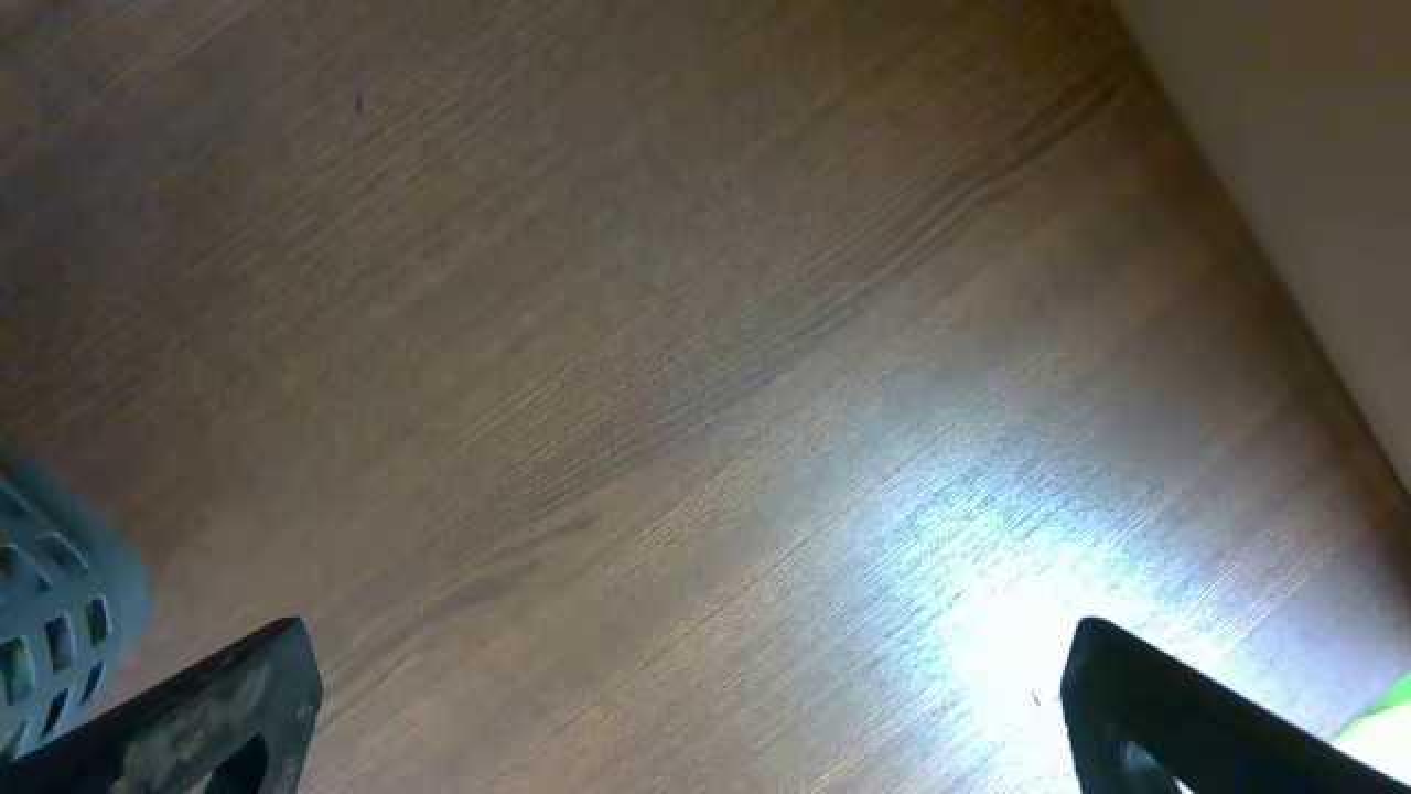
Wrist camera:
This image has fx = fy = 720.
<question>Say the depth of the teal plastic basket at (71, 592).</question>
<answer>0.258 m.</answer>
